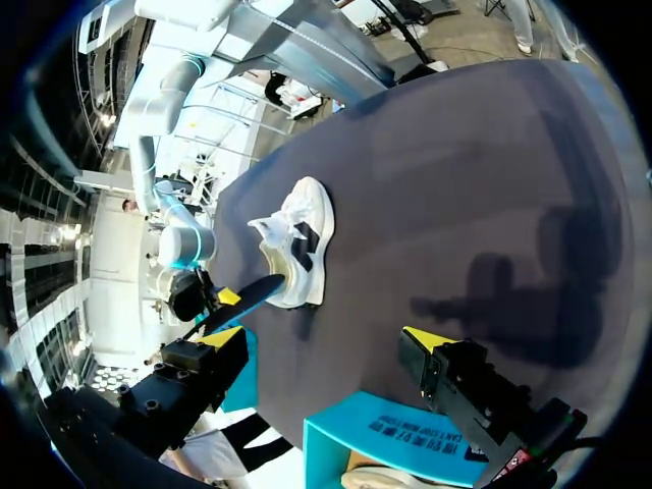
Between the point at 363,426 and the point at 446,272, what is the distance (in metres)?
0.26

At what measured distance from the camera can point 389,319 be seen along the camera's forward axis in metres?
0.34

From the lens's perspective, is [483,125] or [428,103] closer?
[483,125]

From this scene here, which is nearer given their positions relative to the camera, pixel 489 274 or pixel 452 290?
pixel 489 274

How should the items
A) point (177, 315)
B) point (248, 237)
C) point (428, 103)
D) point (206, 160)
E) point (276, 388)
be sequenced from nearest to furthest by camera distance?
1. point (428, 103)
2. point (177, 315)
3. point (276, 388)
4. point (248, 237)
5. point (206, 160)

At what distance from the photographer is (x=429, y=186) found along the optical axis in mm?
314

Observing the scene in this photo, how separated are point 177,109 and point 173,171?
4673 mm

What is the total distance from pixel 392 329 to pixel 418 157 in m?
0.30

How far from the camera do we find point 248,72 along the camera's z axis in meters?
2.11

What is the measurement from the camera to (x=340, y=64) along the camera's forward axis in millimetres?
561

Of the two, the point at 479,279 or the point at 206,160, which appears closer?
the point at 479,279

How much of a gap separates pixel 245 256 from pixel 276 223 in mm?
419

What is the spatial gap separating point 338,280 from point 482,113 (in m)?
0.43

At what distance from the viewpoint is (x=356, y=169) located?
0.43 m

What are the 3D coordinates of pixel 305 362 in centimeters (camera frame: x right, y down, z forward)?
(-4.6, 27.1, 46.6)

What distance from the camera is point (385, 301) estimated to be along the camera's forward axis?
13.73 inches

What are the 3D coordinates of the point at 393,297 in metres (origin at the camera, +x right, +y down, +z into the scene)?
(0.115, 0.081, 0.338)

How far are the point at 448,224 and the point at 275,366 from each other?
1.855 ft

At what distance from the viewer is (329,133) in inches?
19.98

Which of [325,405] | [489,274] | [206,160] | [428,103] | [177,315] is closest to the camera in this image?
[489,274]

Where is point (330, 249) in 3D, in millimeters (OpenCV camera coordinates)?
(13, 0, 455)

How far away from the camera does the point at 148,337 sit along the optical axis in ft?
15.42

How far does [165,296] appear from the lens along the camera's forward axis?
0.43m
